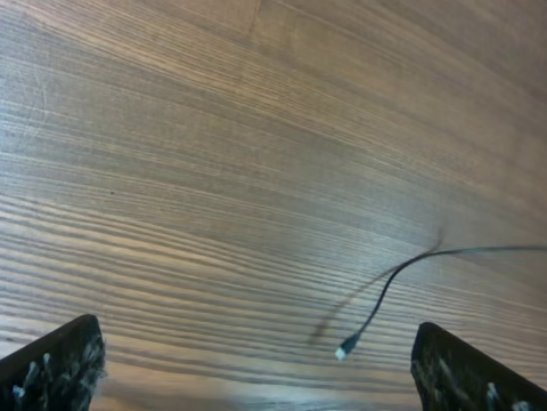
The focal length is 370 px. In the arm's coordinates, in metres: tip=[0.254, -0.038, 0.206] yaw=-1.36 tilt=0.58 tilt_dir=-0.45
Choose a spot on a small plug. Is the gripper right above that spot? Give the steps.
Small plug: pixel (349, 343)
Spot straight below the gripper: (158, 245)
Offset right in the image ≈ 0.190 m
Offset up in the image ≈ -0.107 m
Image right, in the arm's axes = (cos(yaw), sin(yaw)) = (cos(-1.36), sin(-1.36)) = (0.209, -0.978)
Image up, in the arm's axes = (-sin(yaw), cos(yaw)) = (0.978, 0.209)
Move = offset right × image right + offset up × image up = 0.190 × (0.209, -0.978) + (-0.107) × (0.978, 0.209) = (-0.065, -0.208) m
New position = tip + move = (0.254, -0.038) + (-0.065, -0.208) = (0.189, -0.246) m
Distance to move = √((-0.065)² + (-0.208)²) = 0.218 m
Lined up (within 0.02 m)? 0.218 ≥ 0.02, so no
